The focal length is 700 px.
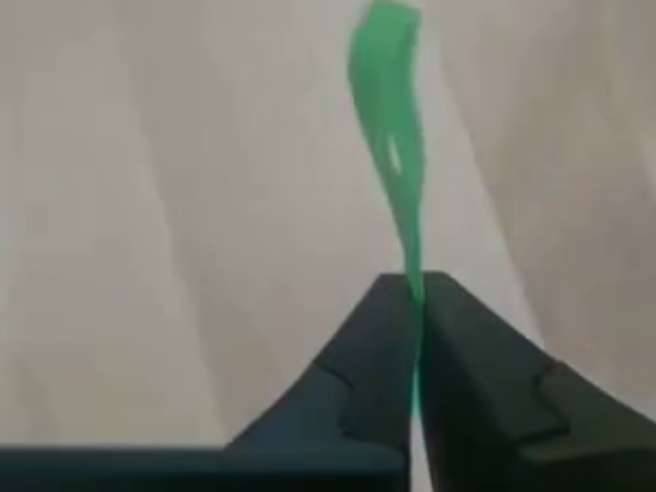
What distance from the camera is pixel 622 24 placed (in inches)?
8.25

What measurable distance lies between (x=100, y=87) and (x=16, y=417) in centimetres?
9.7

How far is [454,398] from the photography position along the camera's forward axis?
0.249ft

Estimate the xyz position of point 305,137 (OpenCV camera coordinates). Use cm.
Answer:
(-0.7, -3.2, 20.5)

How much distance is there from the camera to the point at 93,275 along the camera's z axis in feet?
0.657

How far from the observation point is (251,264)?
20.1 cm

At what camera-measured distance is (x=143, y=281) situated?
0.200m

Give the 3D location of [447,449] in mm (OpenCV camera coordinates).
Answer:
(13, 23, 80)

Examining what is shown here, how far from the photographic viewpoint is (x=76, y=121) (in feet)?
0.675

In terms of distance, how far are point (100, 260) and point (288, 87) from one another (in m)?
0.074

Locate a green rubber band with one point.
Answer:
(389, 124)

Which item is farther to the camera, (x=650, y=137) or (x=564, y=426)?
(x=650, y=137)

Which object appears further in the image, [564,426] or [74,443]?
[74,443]

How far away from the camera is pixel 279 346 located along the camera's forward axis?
0.198 metres

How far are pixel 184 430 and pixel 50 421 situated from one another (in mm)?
37

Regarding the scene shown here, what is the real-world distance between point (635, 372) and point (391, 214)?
81mm

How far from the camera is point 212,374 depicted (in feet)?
0.647
